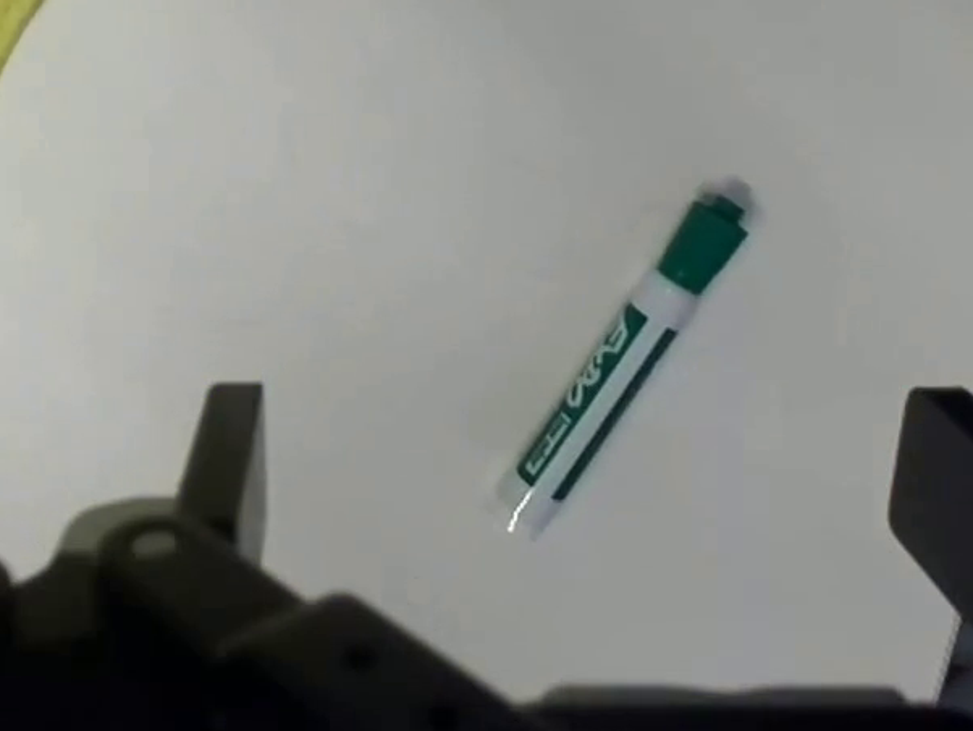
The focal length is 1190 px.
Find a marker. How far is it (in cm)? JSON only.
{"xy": [614, 377], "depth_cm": 35.9}
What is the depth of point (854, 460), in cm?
37.4
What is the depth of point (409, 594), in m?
0.393
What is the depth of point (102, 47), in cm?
34.6
